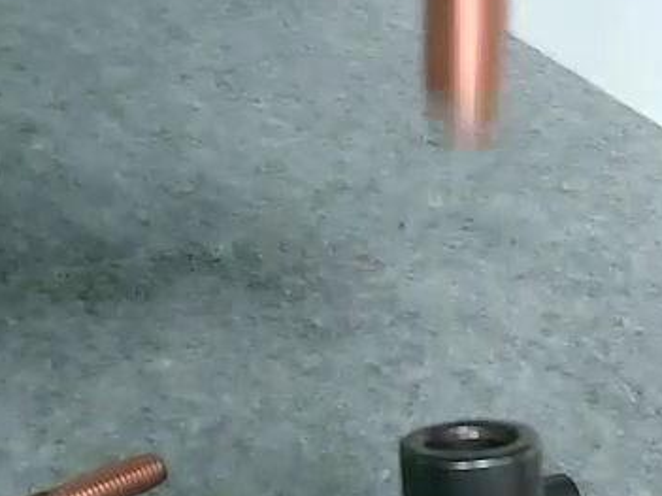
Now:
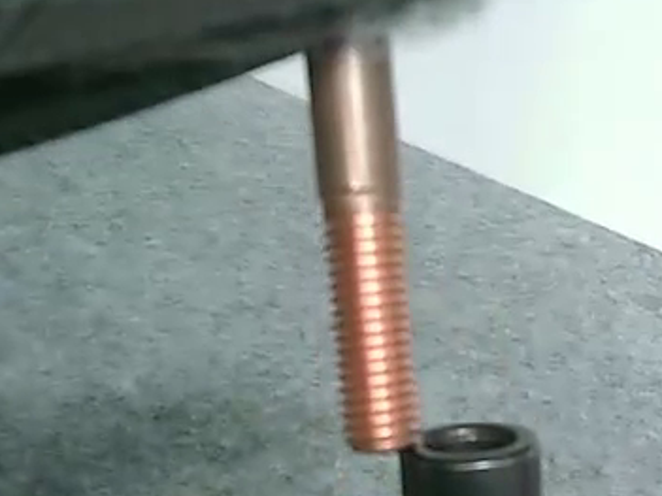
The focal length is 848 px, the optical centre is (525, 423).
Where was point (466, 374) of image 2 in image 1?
[560, 291]
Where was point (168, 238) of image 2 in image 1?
[274, 103]
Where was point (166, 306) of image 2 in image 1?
[268, 174]
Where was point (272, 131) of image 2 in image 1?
[386, 7]
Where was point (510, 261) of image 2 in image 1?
[615, 181]
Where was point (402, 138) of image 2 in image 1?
[514, 35]
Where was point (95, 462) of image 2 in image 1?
[188, 321]
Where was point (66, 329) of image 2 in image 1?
[168, 181]
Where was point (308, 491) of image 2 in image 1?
[394, 384]
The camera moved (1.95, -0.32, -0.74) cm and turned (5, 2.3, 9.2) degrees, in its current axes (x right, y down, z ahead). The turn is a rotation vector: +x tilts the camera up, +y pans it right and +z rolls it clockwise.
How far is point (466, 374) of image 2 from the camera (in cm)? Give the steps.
In image 1: (560, 291)
Lens distortion: small
Corrected for the turn = (560, 291) rotated by (-5, -2.3, -9.2) degrees = (510, 365)
Shift in x = 510 - 466 = 44 px
Pixels from centre = 510 - 525 = -15 px
Depth = (focal length * move right - pixels from centre * move ahead) / shift = (848 * 1.95 - (-15) * (-0.74)) / 44 = (1653.6 - 11.1) / 44 = 1642.5 / 44 = 37.3 cm
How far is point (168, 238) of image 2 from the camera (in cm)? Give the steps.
In image 1: (274, 103)
Lens distortion: small
Corrected for the turn = (274, 103) rotated by (-5, -2.3, -9.2) degrees = (202, 227)
Shift in x = 202 - 168 = 34 px
Pixels from centre = 202 - 525 = -323 px
Depth = (focal length * move right - pixels from centre * move ahead) / shift = (848 * 1.95 - (-323) * (-0.74)) / 34 = (1653.6 - 239.02) / 34 = 1414.58 / 34 = 41.6 cm
